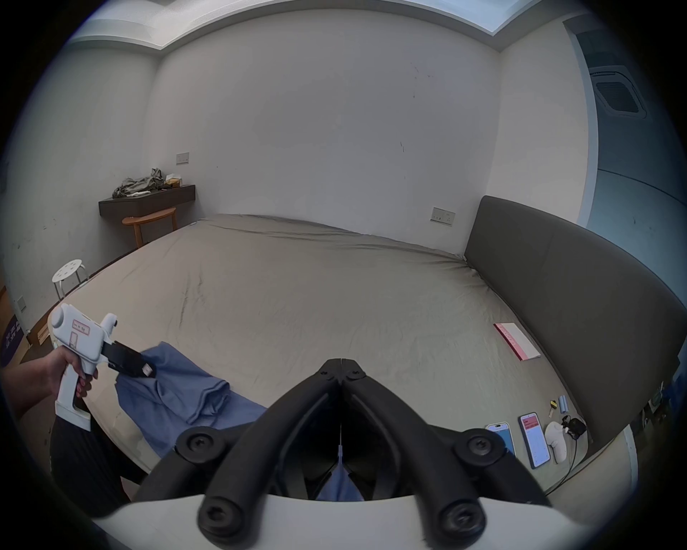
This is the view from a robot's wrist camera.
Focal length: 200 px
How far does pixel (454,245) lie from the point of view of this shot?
138.5 cm
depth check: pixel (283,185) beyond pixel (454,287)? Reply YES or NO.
YES
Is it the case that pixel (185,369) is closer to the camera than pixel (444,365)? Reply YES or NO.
YES
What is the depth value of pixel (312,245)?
107.9 cm
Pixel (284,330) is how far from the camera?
51.7 cm
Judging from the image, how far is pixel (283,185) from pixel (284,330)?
115.9 cm
